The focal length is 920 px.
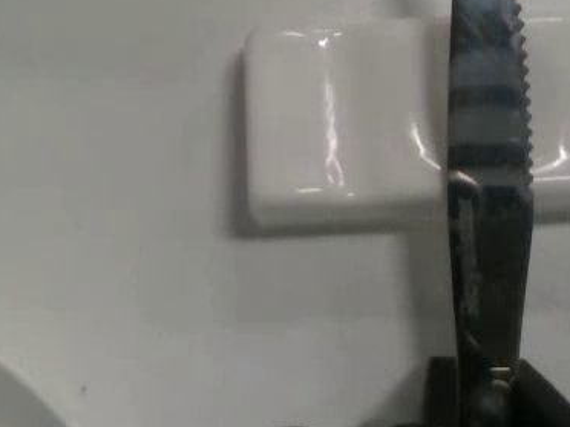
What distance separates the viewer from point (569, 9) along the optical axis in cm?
21.5

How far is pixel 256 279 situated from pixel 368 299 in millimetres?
26

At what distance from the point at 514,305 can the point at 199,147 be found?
8.0 cm

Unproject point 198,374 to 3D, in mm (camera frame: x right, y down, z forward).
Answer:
(-19, 36, 205)

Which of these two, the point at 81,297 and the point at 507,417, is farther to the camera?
the point at 81,297

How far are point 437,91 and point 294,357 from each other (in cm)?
6.6

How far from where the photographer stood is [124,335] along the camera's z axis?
20.7 cm

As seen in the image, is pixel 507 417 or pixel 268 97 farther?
pixel 268 97

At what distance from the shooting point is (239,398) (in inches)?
8.05

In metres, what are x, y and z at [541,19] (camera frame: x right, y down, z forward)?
(0.056, -0.042, 0.203)

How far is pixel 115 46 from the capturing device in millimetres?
215

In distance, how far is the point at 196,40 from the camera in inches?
8.48

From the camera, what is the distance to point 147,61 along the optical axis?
215 mm

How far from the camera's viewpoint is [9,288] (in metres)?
0.21

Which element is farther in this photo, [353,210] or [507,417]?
[353,210]

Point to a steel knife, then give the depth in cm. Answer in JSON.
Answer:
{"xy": [488, 136], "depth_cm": 17.9}

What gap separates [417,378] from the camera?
0.20 meters
